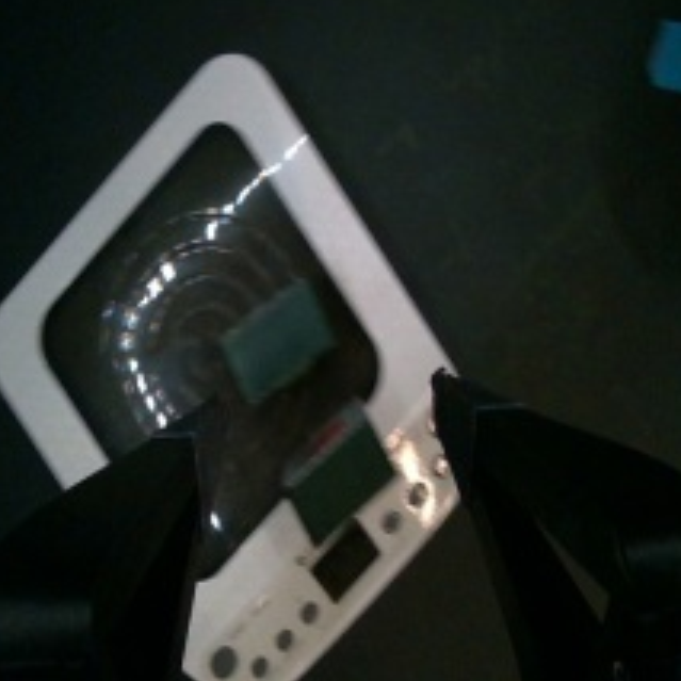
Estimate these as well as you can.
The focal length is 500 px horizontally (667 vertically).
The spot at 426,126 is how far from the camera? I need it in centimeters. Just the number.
23.4
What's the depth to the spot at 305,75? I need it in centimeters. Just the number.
22.9
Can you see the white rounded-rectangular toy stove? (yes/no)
yes
